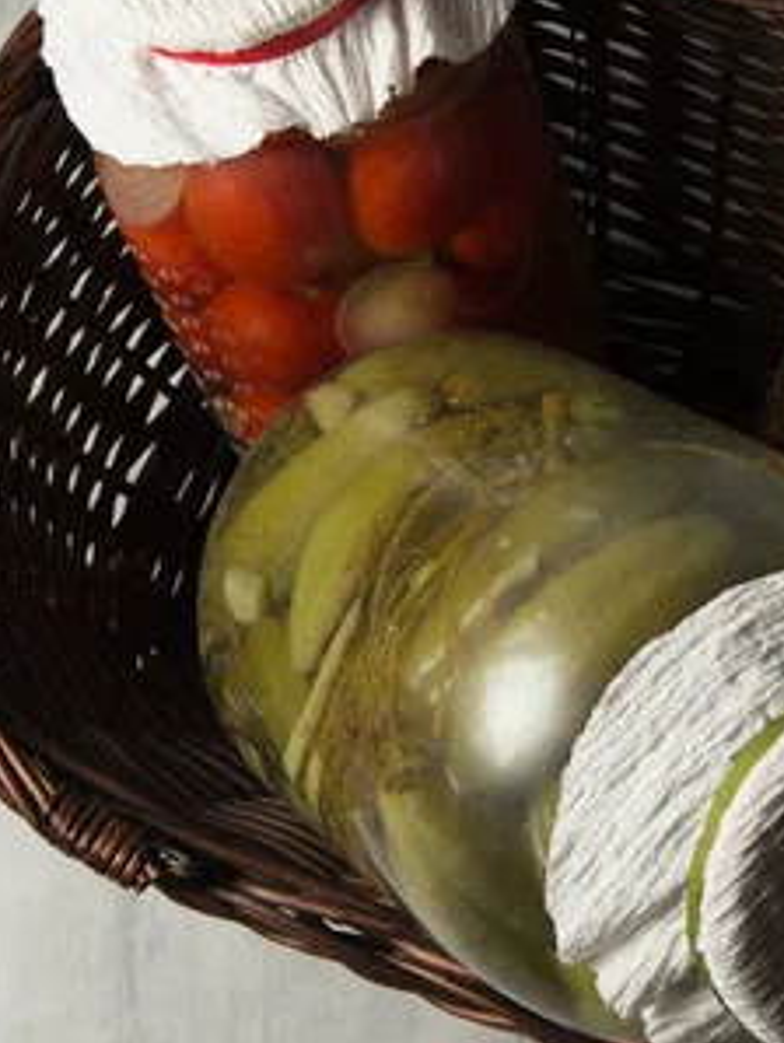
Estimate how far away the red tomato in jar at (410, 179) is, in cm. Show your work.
Endpoints: (418, 108), (418, 254)
Real size ≈ 4.3 cm
Size in pixels = 254 - 108 = 146 px
Focal length ≈ 2170 px
Depth = focal length * real size / size in pixels = 2170 * 4.3 / 146 = 63.9 cm
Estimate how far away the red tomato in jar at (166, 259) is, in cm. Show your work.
Endpoints: (149, 225), (201, 307)
Real size ≈ 3.0 cm
Size in pixels = sqrt((201 - 149)^2 + (307 - 225)^2) = 97 px
Depth = focal length * real size / size in pixels = 2170 * 3.0 / 97 = 67.1 cm
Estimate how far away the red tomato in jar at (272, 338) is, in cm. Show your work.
Endpoints: (203, 325), (334, 326)
Real size ≈ 4.1 cm
Size in pixels = sqrt((334 - 203)^2 + (326 - 325)^2) = 131 px
Depth = focal length * real size / size in pixels = 2170 * 4.1 / 131 = 67.9 cm
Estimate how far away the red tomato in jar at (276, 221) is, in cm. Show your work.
Endpoints: (182, 211), (348, 211)
Real size ≈ 4.9 cm
Size in pixels = 348 - 182 = 166 px
Depth = focal length * real size / size in pixels = 2170 * 4.9 / 166 = 64.1 cm
